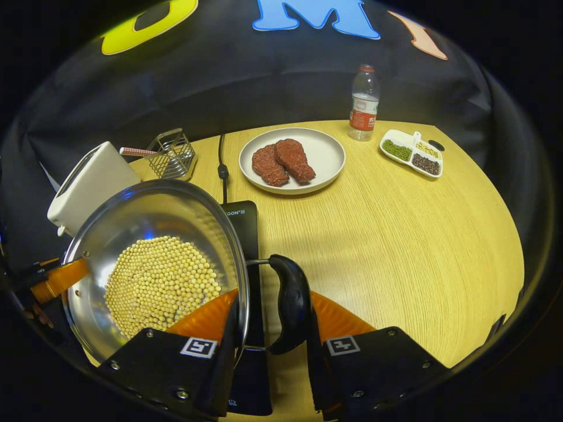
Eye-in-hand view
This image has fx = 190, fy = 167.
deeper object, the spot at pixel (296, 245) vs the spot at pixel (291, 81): The spot at pixel (291, 81).
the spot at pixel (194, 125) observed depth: 0.462 m.
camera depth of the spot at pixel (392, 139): 0.389 m.
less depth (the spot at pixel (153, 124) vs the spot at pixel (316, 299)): The spot at pixel (316, 299).
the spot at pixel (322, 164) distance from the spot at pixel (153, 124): 0.497 m.
